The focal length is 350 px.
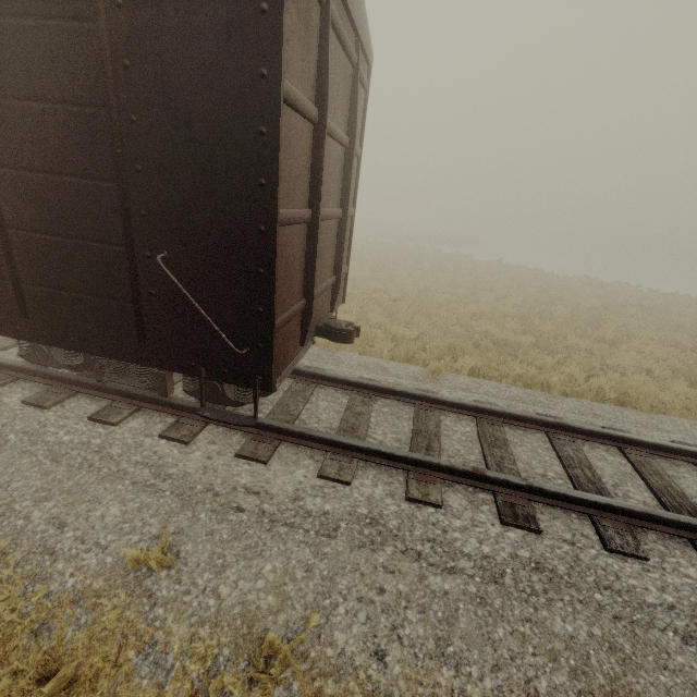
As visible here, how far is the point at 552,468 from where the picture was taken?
4.50 meters

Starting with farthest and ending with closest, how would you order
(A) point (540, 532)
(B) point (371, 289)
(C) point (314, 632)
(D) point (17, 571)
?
1. (B) point (371, 289)
2. (A) point (540, 532)
3. (D) point (17, 571)
4. (C) point (314, 632)

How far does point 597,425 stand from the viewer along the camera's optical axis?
5637 millimetres

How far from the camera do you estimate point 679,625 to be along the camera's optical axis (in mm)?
2977

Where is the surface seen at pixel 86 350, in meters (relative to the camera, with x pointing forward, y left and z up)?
(3.57, 2.68, -0.02)

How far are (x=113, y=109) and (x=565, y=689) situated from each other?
540cm

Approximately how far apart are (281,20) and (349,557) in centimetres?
418

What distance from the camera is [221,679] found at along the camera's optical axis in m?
2.51

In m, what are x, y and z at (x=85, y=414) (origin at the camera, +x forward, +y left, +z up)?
(4.44, 3.35, -0.84)

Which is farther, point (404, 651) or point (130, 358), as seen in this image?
point (130, 358)

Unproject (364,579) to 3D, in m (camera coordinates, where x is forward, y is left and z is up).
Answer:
(3.06, -0.14, -2.03)

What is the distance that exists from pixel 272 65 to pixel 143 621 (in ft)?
13.6

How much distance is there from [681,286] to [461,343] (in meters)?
34.5

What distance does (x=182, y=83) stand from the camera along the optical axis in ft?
8.11

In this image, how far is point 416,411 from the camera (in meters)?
5.29

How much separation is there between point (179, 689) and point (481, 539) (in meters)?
2.74

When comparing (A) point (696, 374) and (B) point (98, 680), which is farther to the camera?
(A) point (696, 374)

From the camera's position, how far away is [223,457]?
4.01 metres

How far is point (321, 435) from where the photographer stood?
4227 mm

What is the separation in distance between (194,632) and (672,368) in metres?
12.5

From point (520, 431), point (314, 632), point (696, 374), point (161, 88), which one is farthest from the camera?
point (696, 374)

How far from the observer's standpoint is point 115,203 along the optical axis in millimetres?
2908
